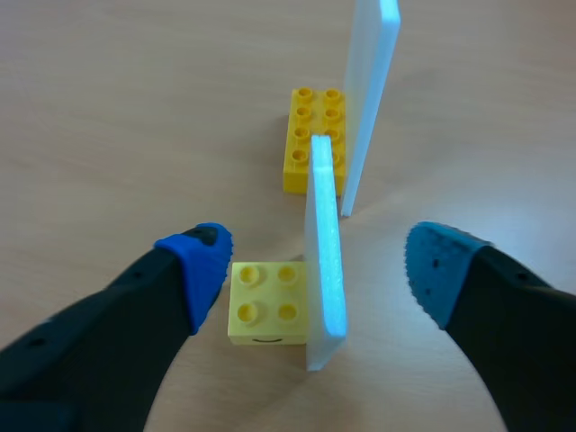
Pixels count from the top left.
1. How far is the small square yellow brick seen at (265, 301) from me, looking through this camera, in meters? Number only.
0.14
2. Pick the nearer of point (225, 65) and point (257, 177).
point (257, 177)
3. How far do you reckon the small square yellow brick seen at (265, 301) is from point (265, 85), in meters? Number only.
0.15
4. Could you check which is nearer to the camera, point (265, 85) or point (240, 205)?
point (240, 205)
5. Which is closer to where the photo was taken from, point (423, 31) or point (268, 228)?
point (268, 228)
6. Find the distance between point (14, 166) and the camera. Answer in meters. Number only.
0.20
